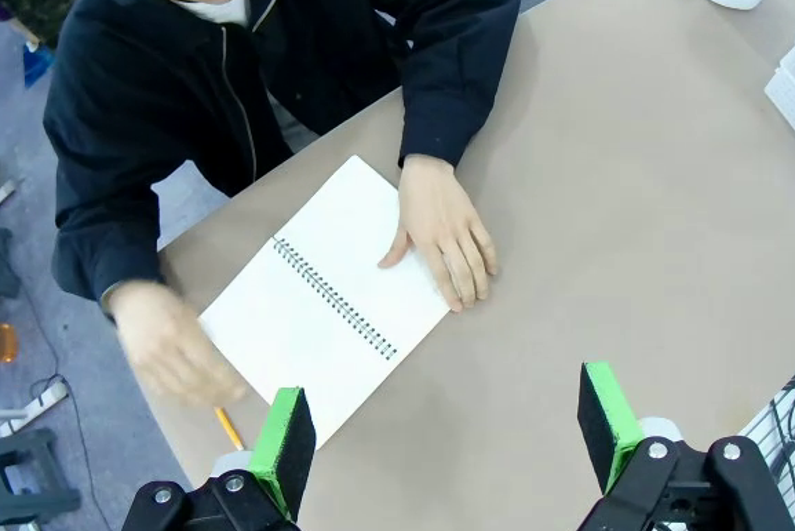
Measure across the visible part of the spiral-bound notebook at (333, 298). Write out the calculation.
True span ≈ 21.0 cm
Edge pixels: (270, 239), (401, 360)
Apparent span = √((401 - 270)² + (360 - 239)²) = 178 px
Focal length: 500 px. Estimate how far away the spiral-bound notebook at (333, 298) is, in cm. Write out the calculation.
Depth = focal length · true span / apparent span = 500 · 21.0 / 178 = 59.0 cm
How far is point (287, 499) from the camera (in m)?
0.12
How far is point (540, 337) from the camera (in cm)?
52.5
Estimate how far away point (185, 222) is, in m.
1.56
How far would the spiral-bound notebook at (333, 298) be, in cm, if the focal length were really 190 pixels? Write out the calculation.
Depth = focal length · true span / apparent span = 190 · 21.0 / 178 = 22.4 cm
